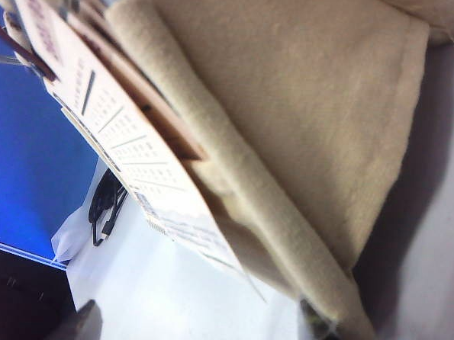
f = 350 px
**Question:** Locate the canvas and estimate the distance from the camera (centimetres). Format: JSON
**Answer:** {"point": [288, 116], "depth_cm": 10.0}

